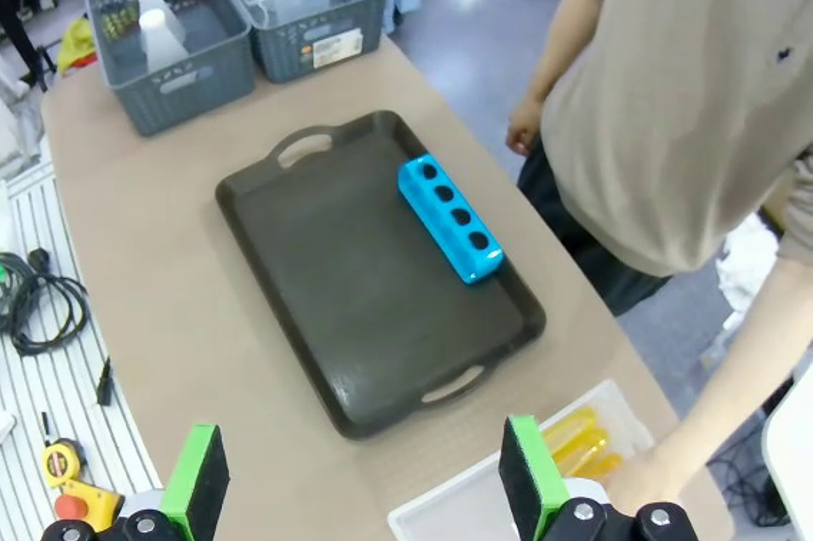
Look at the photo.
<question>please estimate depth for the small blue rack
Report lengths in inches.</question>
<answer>24.8 inches from the camera.</answer>
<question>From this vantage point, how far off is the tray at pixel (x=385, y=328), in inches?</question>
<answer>It's about 24.6 inches away.</answer>
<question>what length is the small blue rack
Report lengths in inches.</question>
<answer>close to 6.9 inches</answer>
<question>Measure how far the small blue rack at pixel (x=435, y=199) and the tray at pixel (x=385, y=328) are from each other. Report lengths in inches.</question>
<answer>Somewhere around 6.7 inches.</answer>
